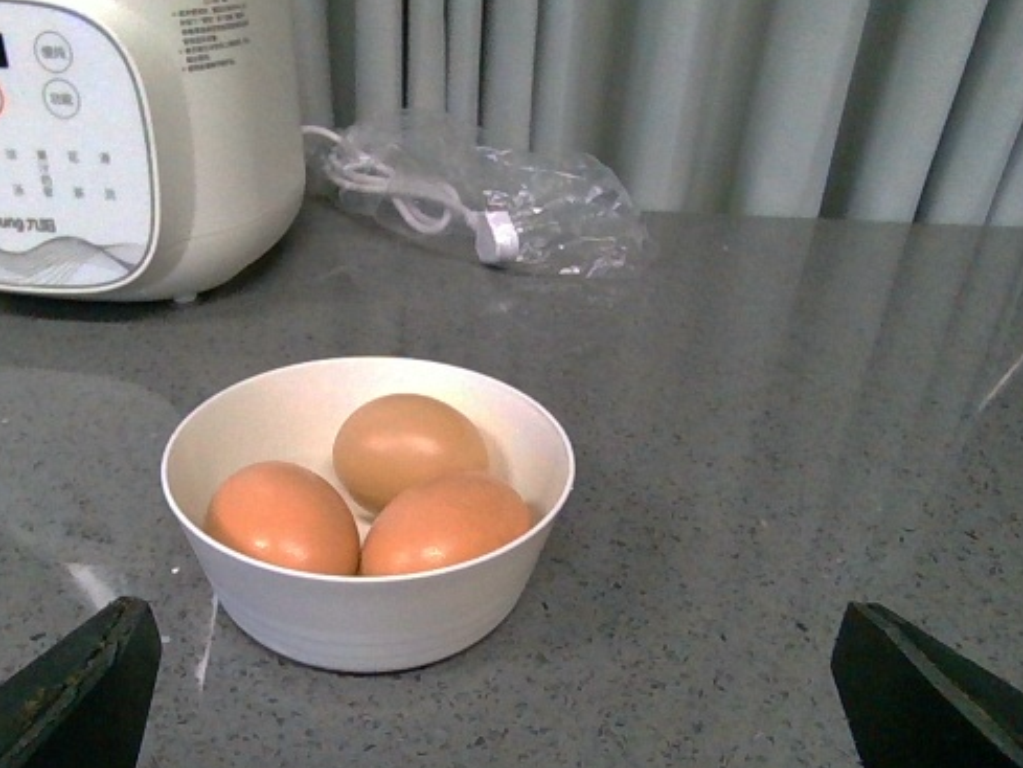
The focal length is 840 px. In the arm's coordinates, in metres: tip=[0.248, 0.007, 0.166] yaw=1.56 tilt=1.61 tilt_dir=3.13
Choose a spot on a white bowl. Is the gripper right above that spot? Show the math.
White bowl: at (367, 595)
Spot straight below the gripper: below the image
Gap right in the image ≈ -0.021 m
Gap up in the image ≈ 0.079 m
Image right, in the arm's axes = (cos(yaw), sin(yaw)) = (cos(1.56), sin(1.56)) = (0.011, 1.000)
Image up, in the arm's axes = (-sin(yaw), cos(yaw)) = (-1.000, 0.011)
Move = gap right × image right + gap up × image up = -0.021 × (0.011, 1.000) + 0.079 × (-1.000, 0.011) = (-0.079, -0.020) m
Goal = tip + move = (0.248, 0.007) + (-0.079, -0.020) = (0.169, -0.013) m
Distance to move = √((-0.079)² + (-0.020)²) = 0.081 m
Lined up (within 0.02 m)? 0.081 ≥ 0.02, so no
